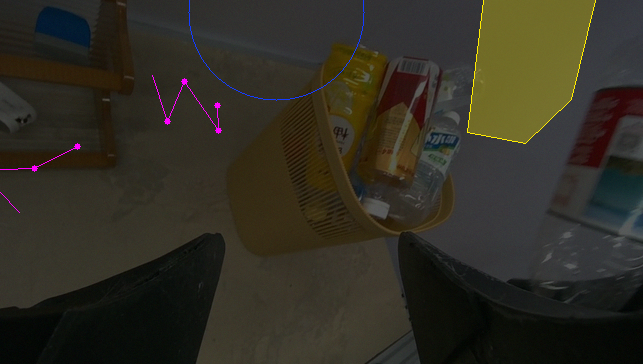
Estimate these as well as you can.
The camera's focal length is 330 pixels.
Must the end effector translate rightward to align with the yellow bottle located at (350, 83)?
yes
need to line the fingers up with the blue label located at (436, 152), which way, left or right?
right
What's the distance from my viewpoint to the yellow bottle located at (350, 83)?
approx. 14.2in
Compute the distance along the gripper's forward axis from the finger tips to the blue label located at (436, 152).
approx. 9.7in
